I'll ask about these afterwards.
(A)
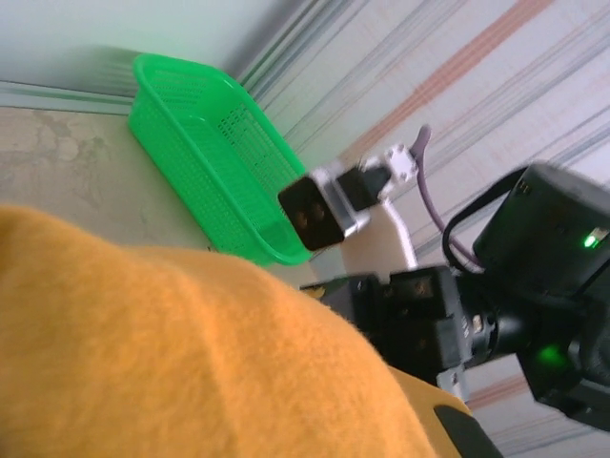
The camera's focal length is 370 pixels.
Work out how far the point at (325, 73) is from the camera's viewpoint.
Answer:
28.1 inches
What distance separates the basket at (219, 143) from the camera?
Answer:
28.2 inches
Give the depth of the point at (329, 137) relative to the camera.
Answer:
29.0 inches
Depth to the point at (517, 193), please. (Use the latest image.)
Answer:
7.6 inches
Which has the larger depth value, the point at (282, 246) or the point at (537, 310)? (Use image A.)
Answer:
the point at (282, 246)
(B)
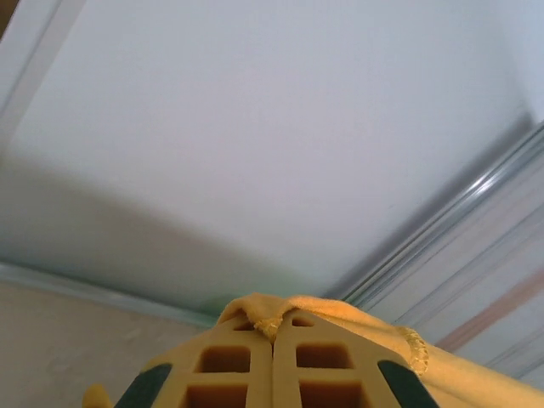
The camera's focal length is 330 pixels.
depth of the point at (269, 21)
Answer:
22.1 inches
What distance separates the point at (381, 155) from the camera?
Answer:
31.8 inches
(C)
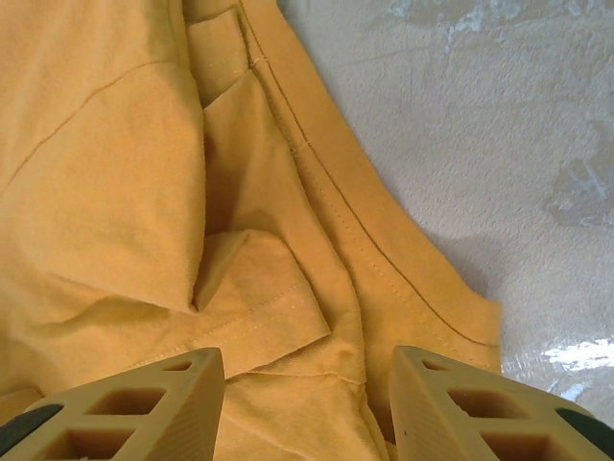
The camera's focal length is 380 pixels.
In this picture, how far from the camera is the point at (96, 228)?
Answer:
6.2 inches
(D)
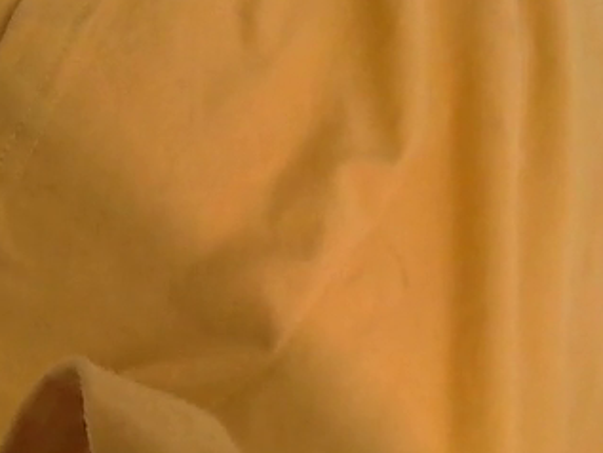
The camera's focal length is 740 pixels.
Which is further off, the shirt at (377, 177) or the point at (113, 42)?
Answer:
the shirt at (377, 177)
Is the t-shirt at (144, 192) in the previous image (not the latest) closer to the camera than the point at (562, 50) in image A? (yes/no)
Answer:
yes
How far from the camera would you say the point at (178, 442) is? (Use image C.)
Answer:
2.6 inches
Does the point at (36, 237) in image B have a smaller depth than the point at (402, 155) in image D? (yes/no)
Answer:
no
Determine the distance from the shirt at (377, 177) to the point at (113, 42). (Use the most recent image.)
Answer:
4.4 inches
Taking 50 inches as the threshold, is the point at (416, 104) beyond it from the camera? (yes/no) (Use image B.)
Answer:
no
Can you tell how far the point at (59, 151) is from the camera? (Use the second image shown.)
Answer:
23.3 inches
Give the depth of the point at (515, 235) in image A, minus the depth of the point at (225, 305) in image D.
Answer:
-1.8 inches
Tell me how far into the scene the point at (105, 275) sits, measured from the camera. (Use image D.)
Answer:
8.4 inches
